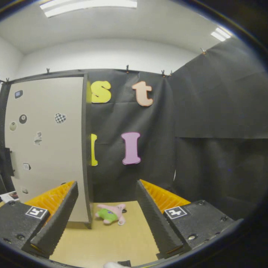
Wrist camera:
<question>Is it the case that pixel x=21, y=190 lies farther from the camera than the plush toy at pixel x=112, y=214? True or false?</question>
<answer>false</answer>
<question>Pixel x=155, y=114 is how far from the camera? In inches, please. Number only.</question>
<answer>38.5</answer>
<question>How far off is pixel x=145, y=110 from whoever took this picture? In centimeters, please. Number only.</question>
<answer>97.0</answer>
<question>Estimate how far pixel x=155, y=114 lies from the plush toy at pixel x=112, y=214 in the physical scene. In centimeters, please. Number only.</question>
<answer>88.4</answer>
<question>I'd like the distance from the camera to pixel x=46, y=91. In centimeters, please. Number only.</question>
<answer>31.9</answer>
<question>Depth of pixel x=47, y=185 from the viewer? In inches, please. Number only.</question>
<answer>13.2</answer>
